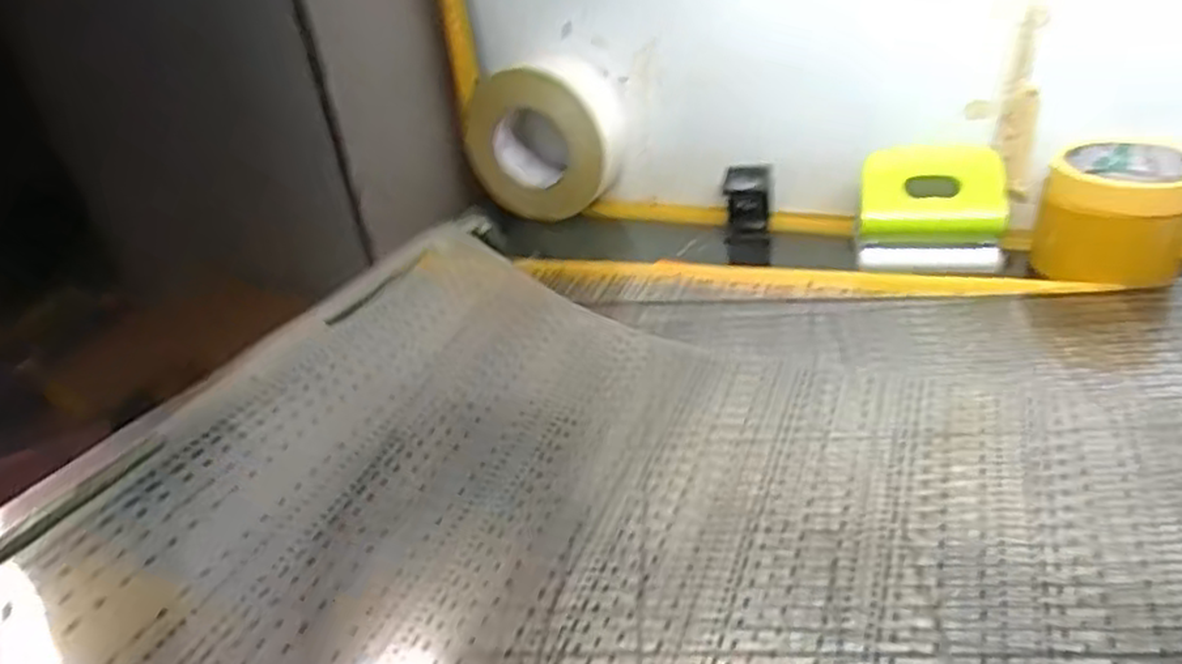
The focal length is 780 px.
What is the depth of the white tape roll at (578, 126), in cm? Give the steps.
Edges: (547, 56), (546, 221)
Actual span ~ 15.4 cm
Span in pixels = sqrt((547 - 546)**2 + (221 - 56)**2) = 165 px
Distance from the camera = focal length * actual span / span in pixels = 780 * 15.4 / 165 = 72.8 cm
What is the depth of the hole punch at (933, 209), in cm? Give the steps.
Edges: (857, 208), (1010, 208)
Actual span ~ 11.5 cm
Span in pixels = 1010 - 857 = 153 px
Distance from the camera = focal length * actual span / span in pixels = 780 * 11.5 / 153 = 58.6 cm
